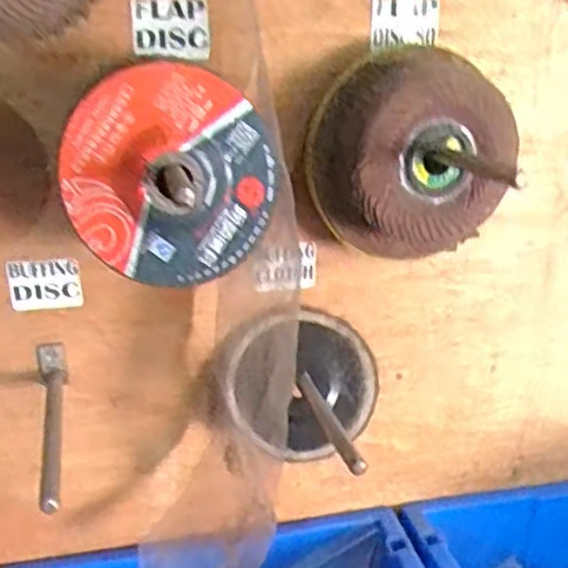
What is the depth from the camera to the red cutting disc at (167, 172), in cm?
35.0
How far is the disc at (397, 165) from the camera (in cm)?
43.2
